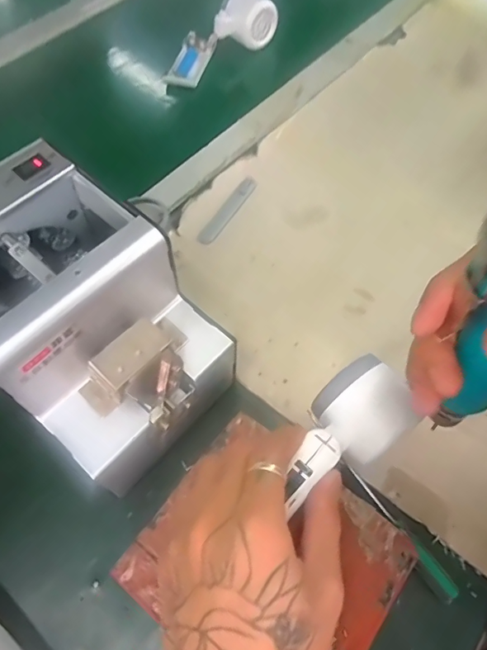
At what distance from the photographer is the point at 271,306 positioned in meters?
0.42

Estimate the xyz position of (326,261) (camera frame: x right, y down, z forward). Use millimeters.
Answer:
(79, -61, 444)

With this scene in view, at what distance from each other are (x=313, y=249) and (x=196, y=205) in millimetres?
125

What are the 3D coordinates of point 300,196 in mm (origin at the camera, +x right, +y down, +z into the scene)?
(59, -133, 483)

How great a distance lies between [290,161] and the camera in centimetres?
50.2

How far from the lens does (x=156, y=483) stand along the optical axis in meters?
0.34

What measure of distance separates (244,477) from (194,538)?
0.04m

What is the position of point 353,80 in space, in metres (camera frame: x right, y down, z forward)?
(0.133, -0.295, 0.559)

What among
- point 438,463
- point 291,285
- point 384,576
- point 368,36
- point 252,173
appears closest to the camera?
point 384,576

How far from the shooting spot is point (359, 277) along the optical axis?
0.43 meters

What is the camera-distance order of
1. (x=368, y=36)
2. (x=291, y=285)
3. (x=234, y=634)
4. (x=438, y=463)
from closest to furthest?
(x=234, y=634)
(x=438, y=463)
(x=291, y=285)
(x=368, y=36)

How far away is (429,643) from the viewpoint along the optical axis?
299 millimetres

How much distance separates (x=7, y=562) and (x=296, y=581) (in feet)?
0.71

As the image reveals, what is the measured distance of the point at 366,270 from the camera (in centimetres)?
43.8

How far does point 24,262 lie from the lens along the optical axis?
0.28 meters

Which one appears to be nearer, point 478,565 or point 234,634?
point 234,634

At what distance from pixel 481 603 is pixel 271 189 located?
0.39 metres

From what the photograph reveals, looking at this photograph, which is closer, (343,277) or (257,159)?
(343,277)

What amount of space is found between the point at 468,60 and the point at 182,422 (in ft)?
1.83

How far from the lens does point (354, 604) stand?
0.28 meters

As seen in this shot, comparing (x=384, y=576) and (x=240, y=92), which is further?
(x=240, y=92)

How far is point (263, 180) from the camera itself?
488 millimetres

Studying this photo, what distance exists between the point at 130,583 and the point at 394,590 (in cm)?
15.8
